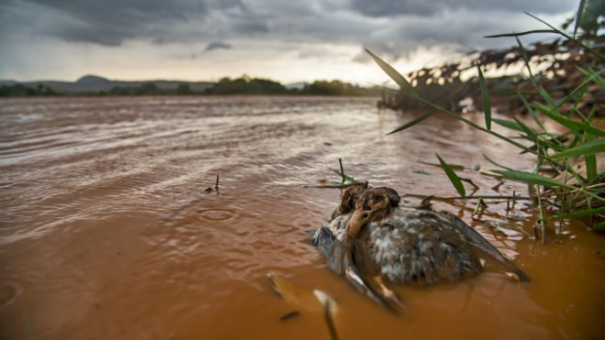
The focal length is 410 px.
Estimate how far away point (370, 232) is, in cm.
45.5
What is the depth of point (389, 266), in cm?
42.3
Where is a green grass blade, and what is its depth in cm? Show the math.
Location: (532, 179)
Endpoints: (492, 170), (575, 188)
Size in pixels = √((575 − 492)² + (188 − 170)²) = 85 px
True size ≈ 9.5 cm
Distance from the camera = focal length × true size / size in pixels = 410 × 9.5 / 85 = 45.8 cm
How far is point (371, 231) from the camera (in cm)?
45.5
